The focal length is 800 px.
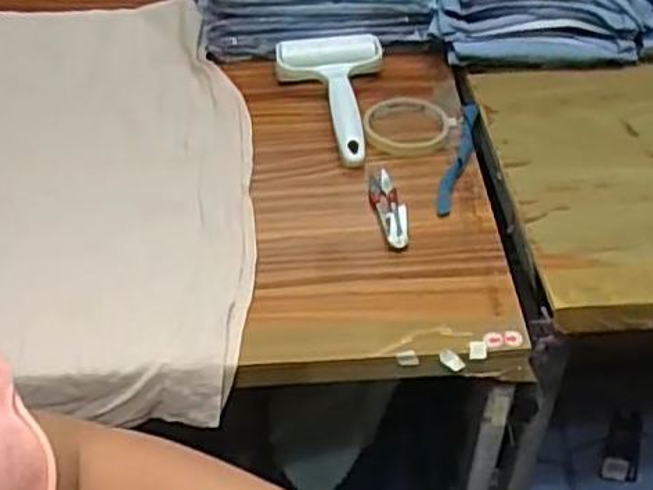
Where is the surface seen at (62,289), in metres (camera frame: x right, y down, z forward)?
(-0.228, 0.039, 0.704)

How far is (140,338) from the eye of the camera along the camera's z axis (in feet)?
2.05

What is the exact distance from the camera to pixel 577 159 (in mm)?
765

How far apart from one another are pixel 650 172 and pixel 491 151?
152mm

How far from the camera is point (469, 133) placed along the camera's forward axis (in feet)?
2.66

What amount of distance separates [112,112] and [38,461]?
2.087ft

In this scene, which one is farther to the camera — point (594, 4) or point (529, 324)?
point (594, 4)

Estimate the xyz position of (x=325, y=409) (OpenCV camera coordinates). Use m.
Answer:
(-0.001, 0.194, 0.946)

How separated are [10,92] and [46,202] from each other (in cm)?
18.8

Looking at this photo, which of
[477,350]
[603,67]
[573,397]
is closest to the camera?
[477,350]

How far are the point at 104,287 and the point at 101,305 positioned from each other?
0.97 inches

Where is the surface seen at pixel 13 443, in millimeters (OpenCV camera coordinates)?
(-118, 75, 308)

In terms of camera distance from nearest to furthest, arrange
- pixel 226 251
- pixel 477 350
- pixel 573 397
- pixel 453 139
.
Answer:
pixel 477 350 < pixel 226 251 < pixel 453 139 < pixel 573 397

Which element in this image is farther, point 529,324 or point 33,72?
point 33,72

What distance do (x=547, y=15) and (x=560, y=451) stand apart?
2.315 ft

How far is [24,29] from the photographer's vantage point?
0.99 meters

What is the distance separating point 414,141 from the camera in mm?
808

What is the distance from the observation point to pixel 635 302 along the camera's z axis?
62.9 centimetres

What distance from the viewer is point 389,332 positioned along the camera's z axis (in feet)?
2.08

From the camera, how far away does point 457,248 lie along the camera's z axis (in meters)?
0.70

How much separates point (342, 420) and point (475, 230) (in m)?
0.35

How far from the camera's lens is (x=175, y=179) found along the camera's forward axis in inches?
30.37
